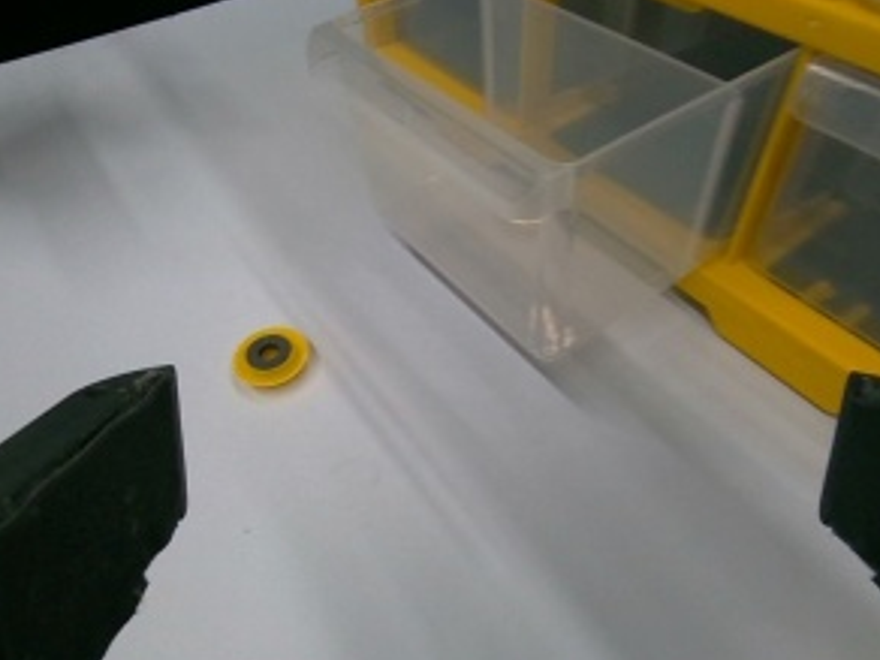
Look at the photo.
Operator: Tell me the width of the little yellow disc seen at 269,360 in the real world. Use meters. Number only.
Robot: 0.029
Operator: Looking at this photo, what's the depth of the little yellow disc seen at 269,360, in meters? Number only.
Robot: 0.251
